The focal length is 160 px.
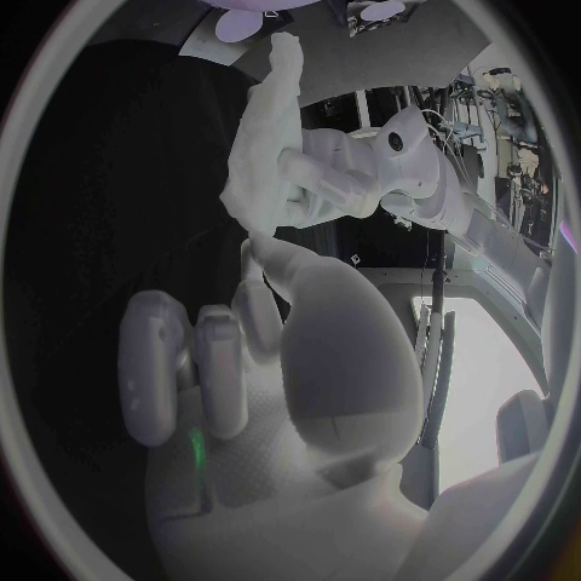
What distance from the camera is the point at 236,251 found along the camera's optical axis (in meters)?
0.74

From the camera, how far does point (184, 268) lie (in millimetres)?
513

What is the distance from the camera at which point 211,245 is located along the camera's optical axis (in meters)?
0.61

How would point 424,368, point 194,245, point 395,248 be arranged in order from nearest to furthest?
point 424,368 → point 194,245 → point 395,248

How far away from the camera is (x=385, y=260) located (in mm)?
2565

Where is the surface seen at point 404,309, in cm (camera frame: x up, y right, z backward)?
(-20.3, 153.0, -177.6)

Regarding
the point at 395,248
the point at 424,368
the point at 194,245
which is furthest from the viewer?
the point at 395,248

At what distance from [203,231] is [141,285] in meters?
0.29

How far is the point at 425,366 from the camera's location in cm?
37.3

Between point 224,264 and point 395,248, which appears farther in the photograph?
point 395,248

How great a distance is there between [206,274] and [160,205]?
273 millimetres

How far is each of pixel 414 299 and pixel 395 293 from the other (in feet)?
1.06

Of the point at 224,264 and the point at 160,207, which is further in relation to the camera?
the point at 224,264

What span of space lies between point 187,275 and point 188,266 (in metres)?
0.03

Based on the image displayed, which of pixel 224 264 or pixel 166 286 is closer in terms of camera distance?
pixel 166 286

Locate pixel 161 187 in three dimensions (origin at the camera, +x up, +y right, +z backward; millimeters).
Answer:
(265, -400, -396)

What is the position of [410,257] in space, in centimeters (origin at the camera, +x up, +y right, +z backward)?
(43.4, 209.1, -225.2)

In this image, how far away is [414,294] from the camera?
6.097 feet

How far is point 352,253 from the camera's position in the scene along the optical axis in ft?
9.49

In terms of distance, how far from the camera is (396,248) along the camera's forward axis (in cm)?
236.8

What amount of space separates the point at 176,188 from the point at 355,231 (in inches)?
110.70

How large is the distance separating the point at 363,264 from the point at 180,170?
301.5 cm

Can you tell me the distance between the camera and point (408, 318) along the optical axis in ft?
5.41
